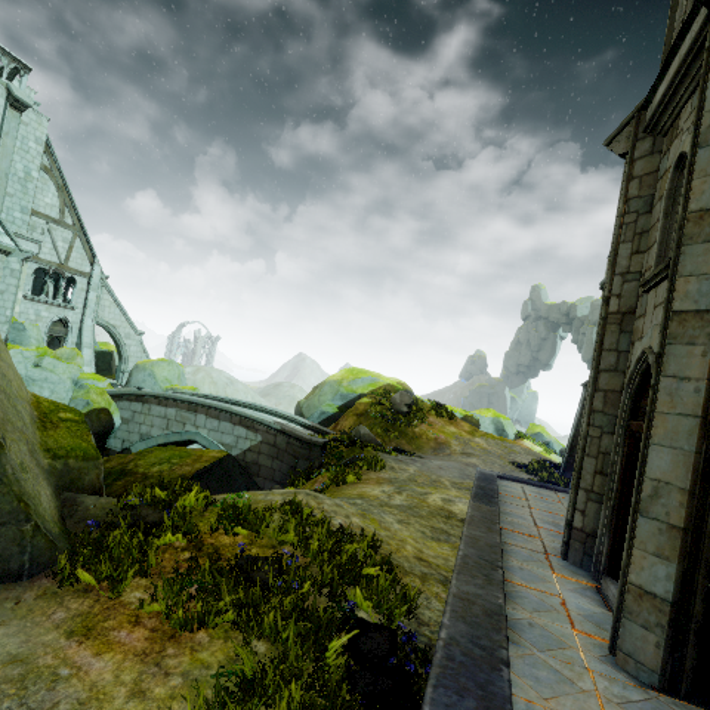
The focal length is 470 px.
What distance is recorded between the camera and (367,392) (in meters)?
26.3

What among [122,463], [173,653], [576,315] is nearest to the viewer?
[173,653]

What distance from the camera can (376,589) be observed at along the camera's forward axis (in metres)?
5.84

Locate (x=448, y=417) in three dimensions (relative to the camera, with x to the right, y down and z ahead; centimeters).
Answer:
(495, 343, 2610)

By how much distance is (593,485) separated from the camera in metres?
9.19

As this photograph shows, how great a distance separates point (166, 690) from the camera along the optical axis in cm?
399

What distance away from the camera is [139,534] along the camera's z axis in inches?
238

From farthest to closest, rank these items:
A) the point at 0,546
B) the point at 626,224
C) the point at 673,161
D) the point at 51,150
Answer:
the point at 51,150 → the point at 626,224 → the point at 673,161 → the point at 0,546

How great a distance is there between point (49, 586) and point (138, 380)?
2334cm

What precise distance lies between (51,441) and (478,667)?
7361 millimetres

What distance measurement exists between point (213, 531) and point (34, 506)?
7.73ft

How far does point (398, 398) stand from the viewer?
2394 cm

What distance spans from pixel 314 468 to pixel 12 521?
12.9 meters

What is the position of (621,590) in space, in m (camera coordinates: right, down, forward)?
(3.22, 2.88, 6.06)

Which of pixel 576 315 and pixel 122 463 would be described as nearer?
pixel 122 463

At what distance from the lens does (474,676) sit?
4.60m

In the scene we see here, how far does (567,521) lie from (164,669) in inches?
308

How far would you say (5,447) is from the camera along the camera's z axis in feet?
19.2

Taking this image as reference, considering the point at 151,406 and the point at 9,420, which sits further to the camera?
the point at 151,406

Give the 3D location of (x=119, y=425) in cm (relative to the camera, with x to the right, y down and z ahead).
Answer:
(-1131, 338, 2166)

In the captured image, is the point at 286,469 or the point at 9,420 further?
the point at 286,469

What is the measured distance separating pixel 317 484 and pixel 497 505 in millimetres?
5583

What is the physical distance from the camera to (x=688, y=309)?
586 cm
